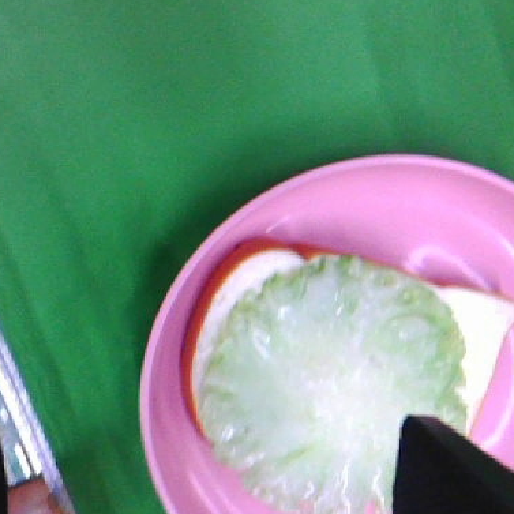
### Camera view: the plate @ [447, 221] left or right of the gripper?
right

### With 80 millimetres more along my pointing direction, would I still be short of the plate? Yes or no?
Yes.

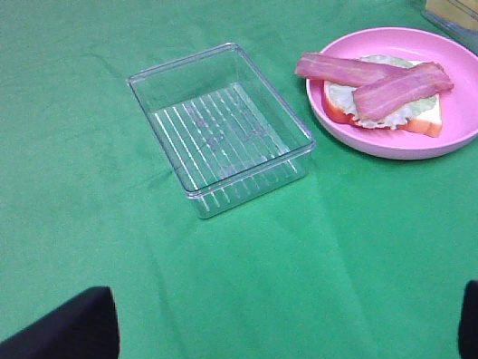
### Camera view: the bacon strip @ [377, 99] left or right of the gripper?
right

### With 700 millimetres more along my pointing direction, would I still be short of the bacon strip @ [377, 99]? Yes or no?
No.

